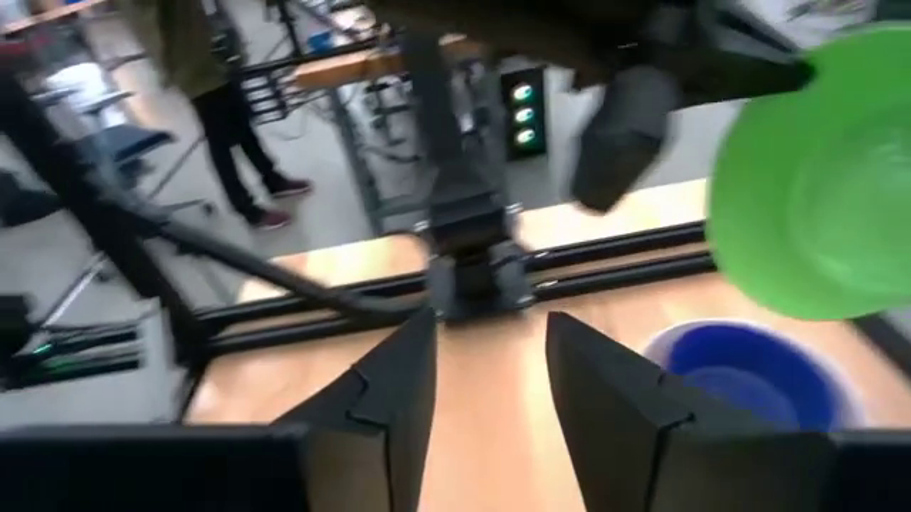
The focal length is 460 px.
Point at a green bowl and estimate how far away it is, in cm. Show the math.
Position in the image: (812, 184)
Edges: (809, 53), (809, 317)
Apparent span = 317 - 53 = 264 px
True span ≈ 12.3 cm
Depth = focal length · true span / apparent span = 460 · 12.3 / 264 = 21.4 cm
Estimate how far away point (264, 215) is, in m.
2.52
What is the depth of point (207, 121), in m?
2.19
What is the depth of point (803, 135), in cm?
20.6
